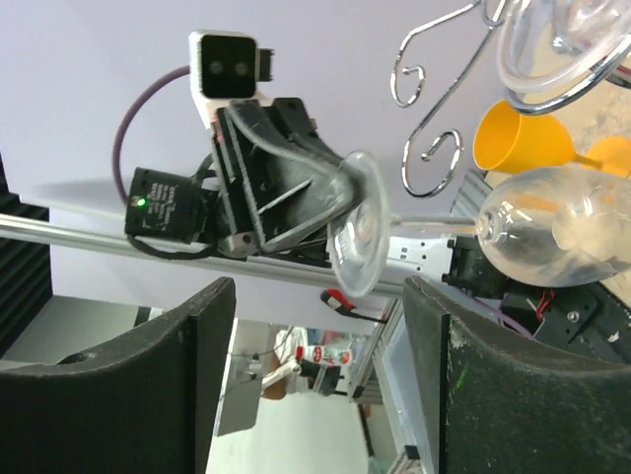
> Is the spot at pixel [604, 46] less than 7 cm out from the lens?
No.
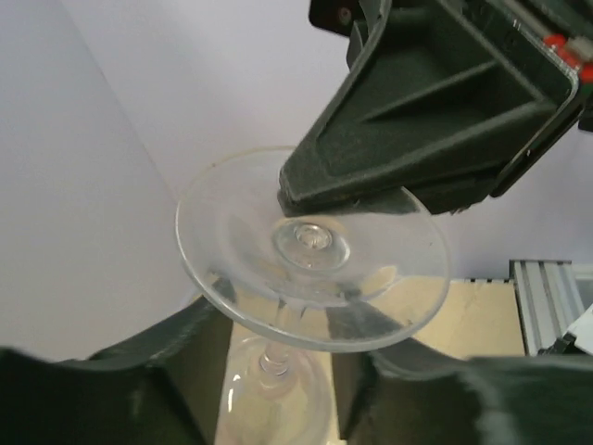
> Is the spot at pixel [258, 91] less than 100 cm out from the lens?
Yes.
